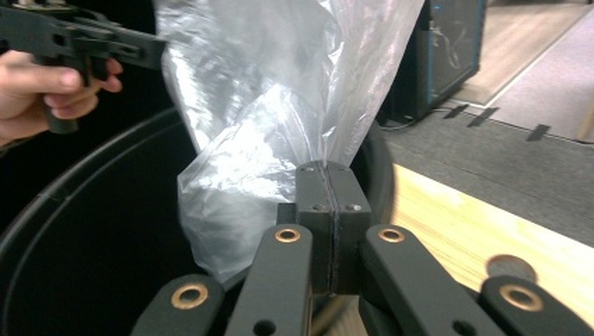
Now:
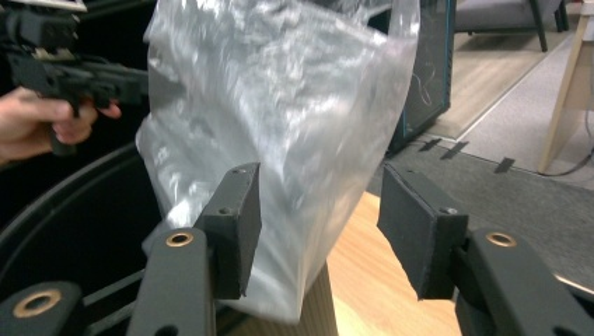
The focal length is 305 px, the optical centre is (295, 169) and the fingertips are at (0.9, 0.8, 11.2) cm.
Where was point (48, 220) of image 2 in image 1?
[65, 207]
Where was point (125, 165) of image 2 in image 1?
[144, 142]
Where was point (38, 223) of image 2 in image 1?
[54, 210]
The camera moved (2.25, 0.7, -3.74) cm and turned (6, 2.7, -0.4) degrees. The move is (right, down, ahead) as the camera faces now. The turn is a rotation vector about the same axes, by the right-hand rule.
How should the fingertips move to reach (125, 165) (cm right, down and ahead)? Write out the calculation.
In image 1: (144, 142)
Lens distortion: small
With the camera's turn undone = (144, 142) rotated by (-6, -2.7, 0.4) degrees = (126, 173)
Disparity in y = 173 - 165 = 8 px, too small to triangulate
Depth by eye ≈ 31.0 cm
Right of the camera ≈ -17.4 cm
Down from the camera ≈ -0.3 cm
From the fingertips = (right, down, depth) - fingertips = (-17.4, -0.3, 31.0) - (0.9, 0.8, 11.2) = (-18.3, -1.1, 19.8) cm
Is that point where the fingertips would close? no
